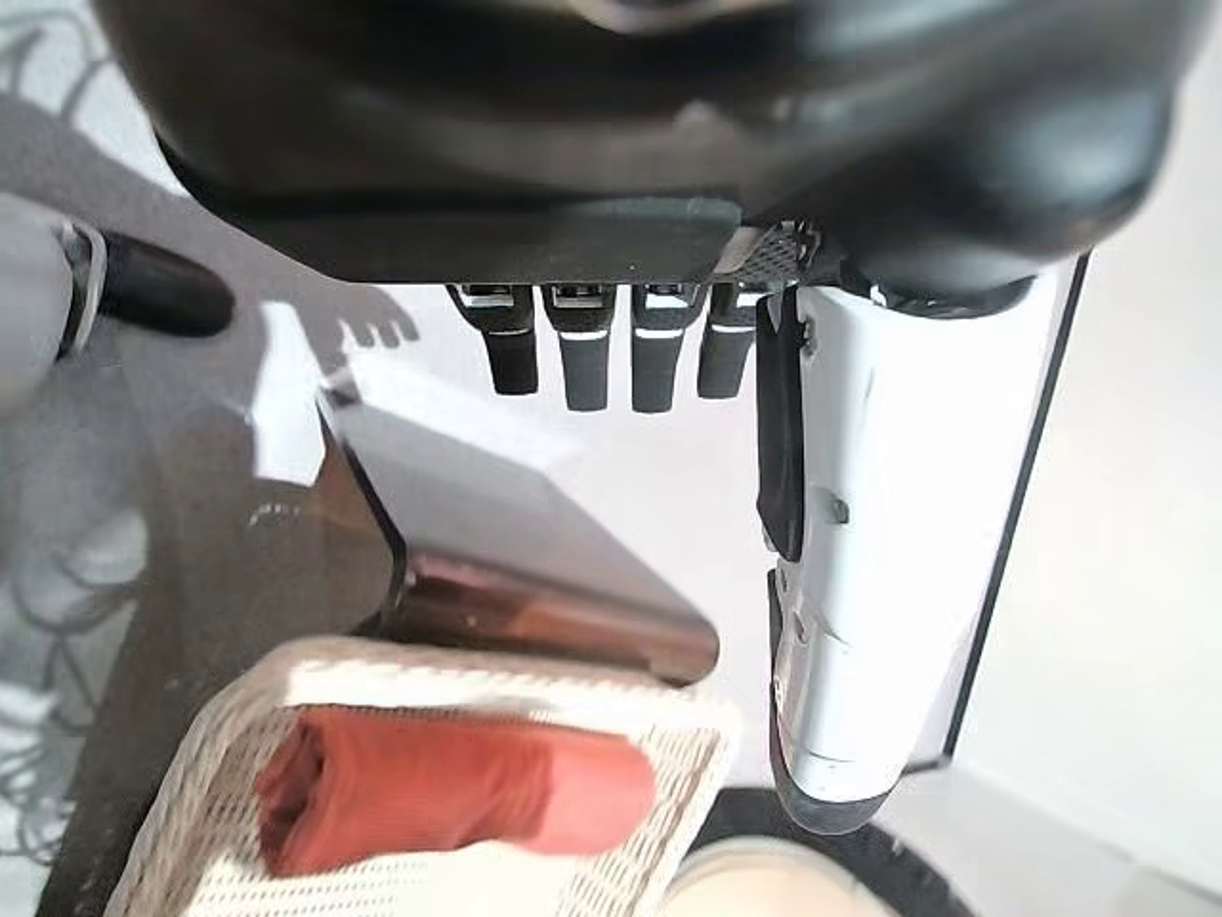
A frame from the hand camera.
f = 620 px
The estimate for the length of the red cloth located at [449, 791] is 222 mm.
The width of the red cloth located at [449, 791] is 72 mm.
